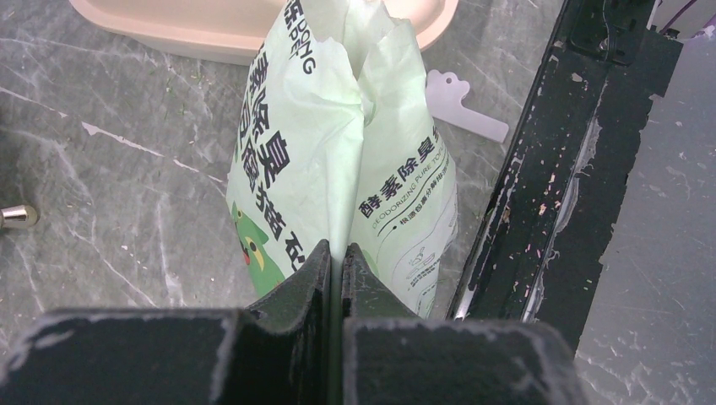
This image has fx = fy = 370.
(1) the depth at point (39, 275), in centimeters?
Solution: 36.7
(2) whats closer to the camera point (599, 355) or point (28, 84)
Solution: point (599, 355)
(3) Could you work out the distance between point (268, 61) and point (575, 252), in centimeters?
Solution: 32.9
